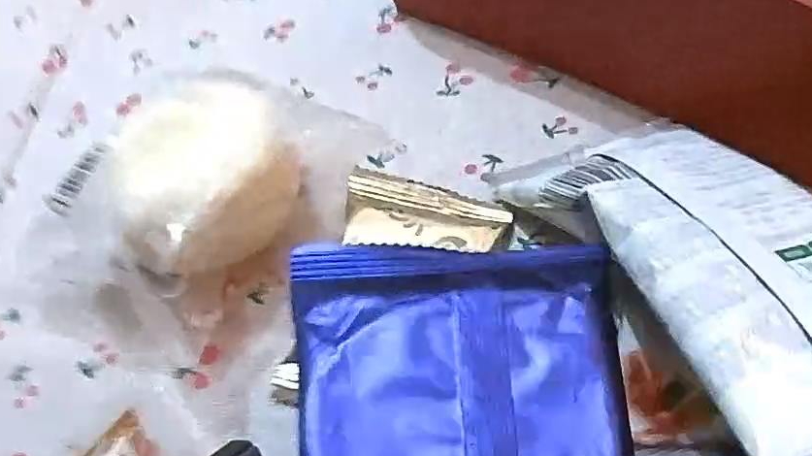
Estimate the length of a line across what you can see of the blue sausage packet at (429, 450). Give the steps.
Actual size ~ 6.2 cm
Endpoints: (301, 452), (631, 447)
Size in pixels = sqrt((631 - 301)**2 + (452 - 447)**2) = 330 px
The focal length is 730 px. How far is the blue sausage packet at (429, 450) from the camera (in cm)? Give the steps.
Distance from the camera = focal length * actual size / size in pixels = 730 * 6.2 / 330 = 13.7 cm
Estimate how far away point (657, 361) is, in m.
0.16
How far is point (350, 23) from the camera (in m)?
0.27
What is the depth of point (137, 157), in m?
0.18
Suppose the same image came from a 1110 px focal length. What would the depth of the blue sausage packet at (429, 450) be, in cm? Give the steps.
Distance from the camera = focal length * actual size / size in pixels = 1110 * 6.2 / 330 = 20.9 cm
